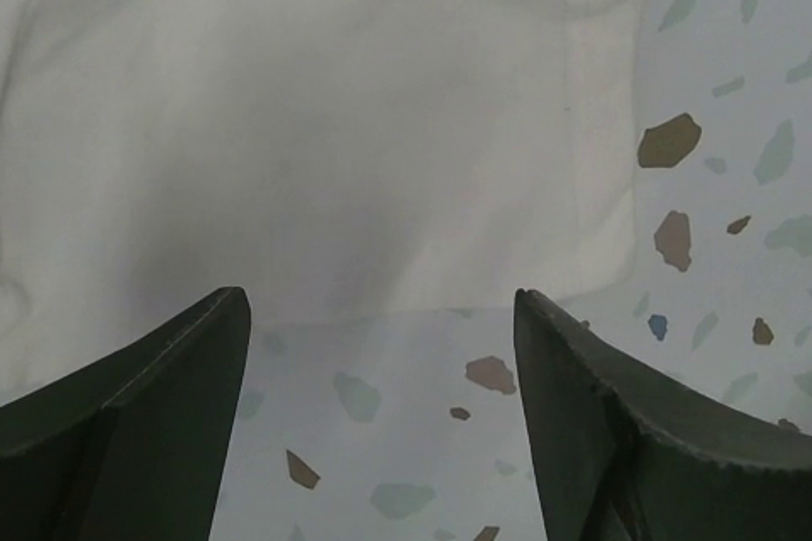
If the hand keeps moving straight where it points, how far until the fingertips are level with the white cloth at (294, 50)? Roughly 0.064 m.
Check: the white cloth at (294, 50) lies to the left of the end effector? Yes.
